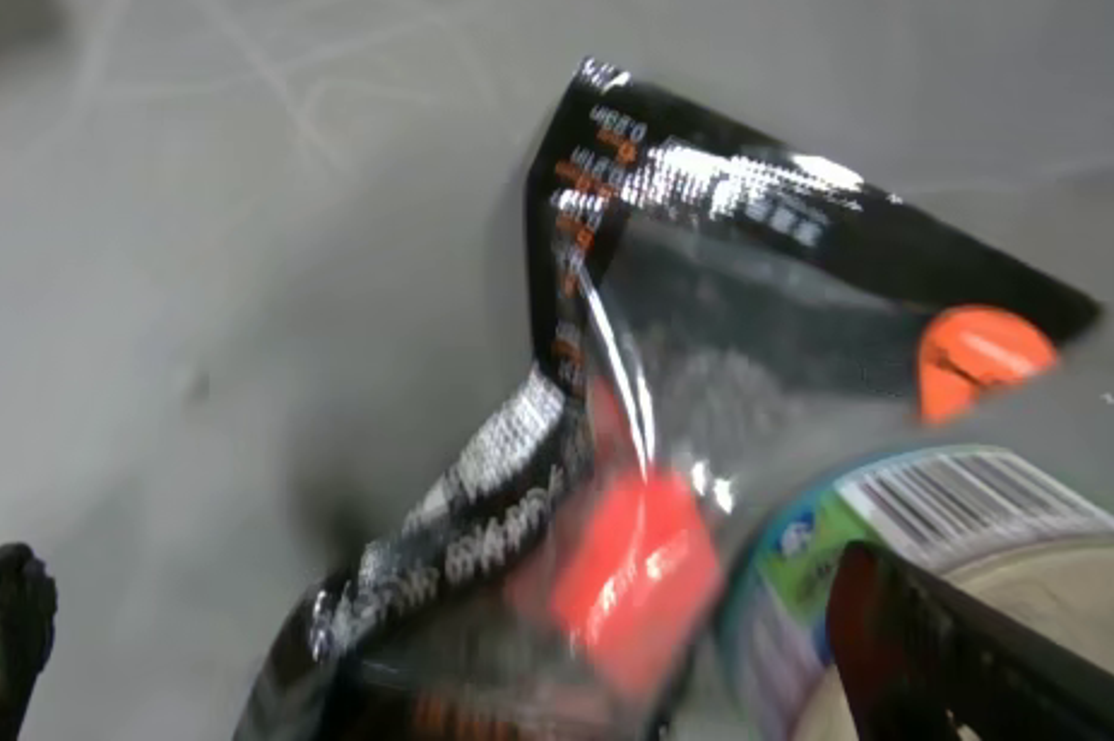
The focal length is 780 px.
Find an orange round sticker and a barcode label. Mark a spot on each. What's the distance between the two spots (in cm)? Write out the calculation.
Orange round sticker: pixel (987, 352), depth ≈ 12.6 cm
Barcode label: pixel (961, 504), depth ≈ 11.7 cm
Difference across the image ≈ 2.5 cm
Depth difference = 12.6 − 11.7 = 0.9 cm
Straight-line distance = √(difference across the image² + depth difference²) = √(2.5² + 0.9²) = 2.7 cm
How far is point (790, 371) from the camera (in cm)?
12.9
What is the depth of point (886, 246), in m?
0.12
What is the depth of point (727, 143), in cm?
11.8
